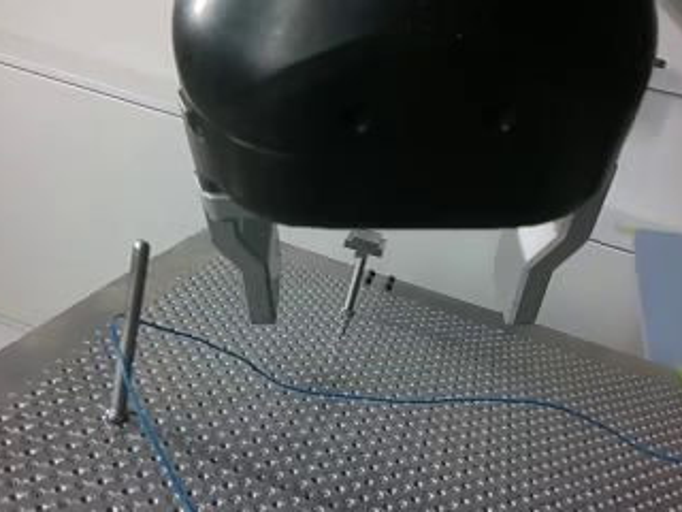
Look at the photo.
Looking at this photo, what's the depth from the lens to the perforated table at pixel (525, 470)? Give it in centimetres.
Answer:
59.4
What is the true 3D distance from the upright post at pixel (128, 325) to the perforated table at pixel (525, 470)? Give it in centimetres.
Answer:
37.6
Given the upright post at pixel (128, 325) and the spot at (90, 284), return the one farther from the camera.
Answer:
spot at (90, 284)
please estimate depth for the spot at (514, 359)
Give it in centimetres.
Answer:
79.9
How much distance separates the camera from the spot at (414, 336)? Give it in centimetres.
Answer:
79.1
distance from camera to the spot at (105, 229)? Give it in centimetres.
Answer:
157.8
